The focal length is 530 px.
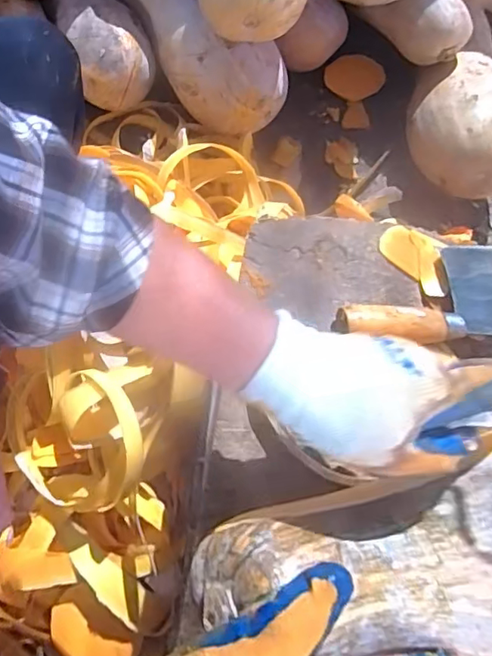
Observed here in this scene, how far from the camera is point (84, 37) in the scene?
2.318ft

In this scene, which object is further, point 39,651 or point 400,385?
point 39,651

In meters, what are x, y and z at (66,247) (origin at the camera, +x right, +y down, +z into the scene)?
(-0.095, -0.043, 0.267)

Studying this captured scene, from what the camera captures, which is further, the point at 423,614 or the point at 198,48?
the point at 198,48

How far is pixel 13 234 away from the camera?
9.11 inches

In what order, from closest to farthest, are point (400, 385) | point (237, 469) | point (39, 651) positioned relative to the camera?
1. point (400, 385)
2. point (237, 469)
3. point (39, 651)

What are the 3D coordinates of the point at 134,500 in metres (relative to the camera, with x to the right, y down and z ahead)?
(-0.125, 0.170, 0.615)

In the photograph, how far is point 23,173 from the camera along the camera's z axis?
23.0cm

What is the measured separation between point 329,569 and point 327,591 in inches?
0.53

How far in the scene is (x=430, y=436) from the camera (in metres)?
0.357

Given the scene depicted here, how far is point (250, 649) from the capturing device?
338mm

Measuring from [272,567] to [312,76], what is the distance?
806 mm

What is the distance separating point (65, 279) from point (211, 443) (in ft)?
0.758

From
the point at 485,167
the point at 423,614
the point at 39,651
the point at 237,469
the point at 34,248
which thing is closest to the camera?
the point at 34,248

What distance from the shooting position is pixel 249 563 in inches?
14.67

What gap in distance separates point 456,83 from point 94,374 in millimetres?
678

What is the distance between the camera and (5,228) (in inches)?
8.93

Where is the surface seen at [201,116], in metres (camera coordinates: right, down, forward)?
(-0.068, -0.334, 0.783)

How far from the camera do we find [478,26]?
0.900 meters

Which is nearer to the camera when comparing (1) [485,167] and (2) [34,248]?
(2) [34,248]

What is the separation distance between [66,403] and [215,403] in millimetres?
174

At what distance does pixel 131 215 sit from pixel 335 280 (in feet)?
0.890

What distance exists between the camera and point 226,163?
0.737 meters
